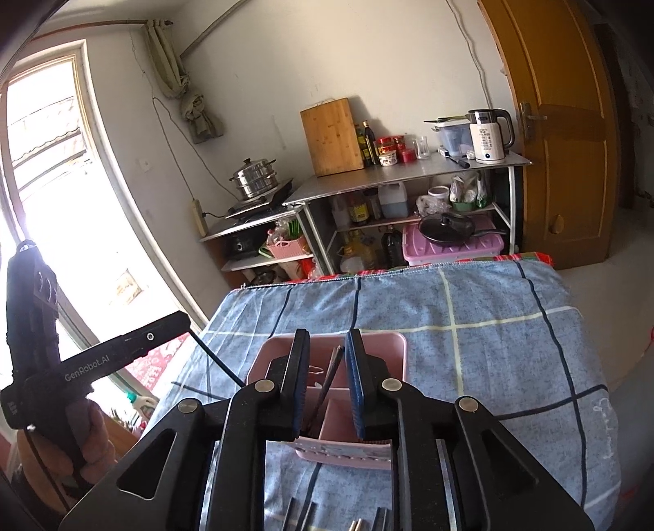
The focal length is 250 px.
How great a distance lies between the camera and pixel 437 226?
1170 mm

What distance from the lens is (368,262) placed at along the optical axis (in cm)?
160.5

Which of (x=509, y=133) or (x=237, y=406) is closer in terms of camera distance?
(x=237, y=406)

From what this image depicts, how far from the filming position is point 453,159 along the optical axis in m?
1.004

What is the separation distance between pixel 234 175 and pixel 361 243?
895 mm

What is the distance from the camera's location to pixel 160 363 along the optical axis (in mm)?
1597

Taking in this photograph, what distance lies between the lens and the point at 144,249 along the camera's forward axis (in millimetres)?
1165

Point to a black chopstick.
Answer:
(219, 362)

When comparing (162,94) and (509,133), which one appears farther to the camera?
(162,94)

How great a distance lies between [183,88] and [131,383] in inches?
73.12

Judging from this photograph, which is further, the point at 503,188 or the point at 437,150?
the point at 437,150

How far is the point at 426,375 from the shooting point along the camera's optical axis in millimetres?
301

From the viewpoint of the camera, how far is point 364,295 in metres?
0.469

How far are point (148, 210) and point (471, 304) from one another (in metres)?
1.496

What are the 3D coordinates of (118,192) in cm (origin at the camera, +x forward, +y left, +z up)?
(98.1, 114.2, 45.4)

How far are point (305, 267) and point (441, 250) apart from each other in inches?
34.61

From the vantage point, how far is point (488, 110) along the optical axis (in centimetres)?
71.0

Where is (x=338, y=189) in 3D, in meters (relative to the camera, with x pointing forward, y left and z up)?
(1.123, -0.061, 0.394)

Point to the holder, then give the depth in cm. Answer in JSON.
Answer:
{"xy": [393, 351], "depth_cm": 22.0}
